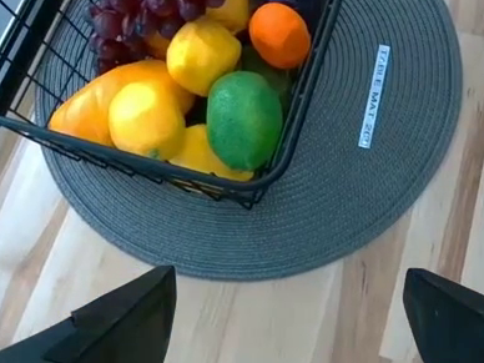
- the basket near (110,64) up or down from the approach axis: up
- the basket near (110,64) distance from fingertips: 27.6 cm
